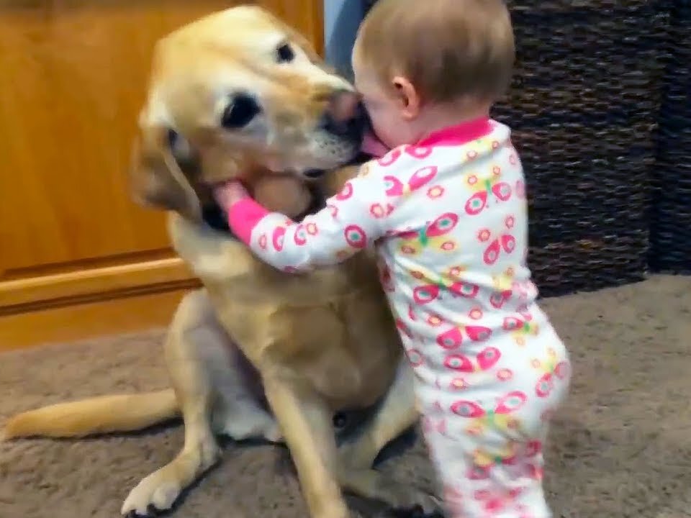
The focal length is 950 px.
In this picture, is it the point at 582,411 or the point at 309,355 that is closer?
the point at 309,355

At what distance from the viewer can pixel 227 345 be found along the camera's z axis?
52.7 inches

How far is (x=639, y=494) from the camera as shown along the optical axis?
49.3 inches

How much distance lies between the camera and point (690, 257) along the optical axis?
1.90 m

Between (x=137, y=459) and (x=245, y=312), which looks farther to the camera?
(x=137, y=459)

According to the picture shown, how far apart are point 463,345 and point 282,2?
0.88 m

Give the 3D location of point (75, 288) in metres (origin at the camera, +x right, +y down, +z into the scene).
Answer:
(-0.49, 0.05, 1.74)

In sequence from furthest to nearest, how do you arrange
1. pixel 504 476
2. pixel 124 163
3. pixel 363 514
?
pixel 124 163
pixel 363 514
pixel 504 476

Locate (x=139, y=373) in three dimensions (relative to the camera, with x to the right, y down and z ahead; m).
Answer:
(-0.35, 0.19, 1.63)

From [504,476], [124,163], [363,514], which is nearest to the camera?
[504,476]

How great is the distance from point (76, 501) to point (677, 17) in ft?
4.32

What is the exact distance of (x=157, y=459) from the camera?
138cm

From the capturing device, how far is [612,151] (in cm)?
176

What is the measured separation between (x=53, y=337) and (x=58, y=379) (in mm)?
164

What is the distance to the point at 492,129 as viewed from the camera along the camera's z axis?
0.99 m

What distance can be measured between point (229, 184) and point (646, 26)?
926mm

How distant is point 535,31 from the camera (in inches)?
64.2

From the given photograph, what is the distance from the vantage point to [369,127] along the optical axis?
108 cm

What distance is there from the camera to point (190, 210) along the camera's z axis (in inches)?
45.2

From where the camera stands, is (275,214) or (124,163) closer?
(275,214)

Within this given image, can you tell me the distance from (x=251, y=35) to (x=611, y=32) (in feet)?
2.68

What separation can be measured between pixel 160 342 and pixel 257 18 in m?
0.79

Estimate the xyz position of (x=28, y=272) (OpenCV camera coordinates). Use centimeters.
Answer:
(-57, 2, 172)
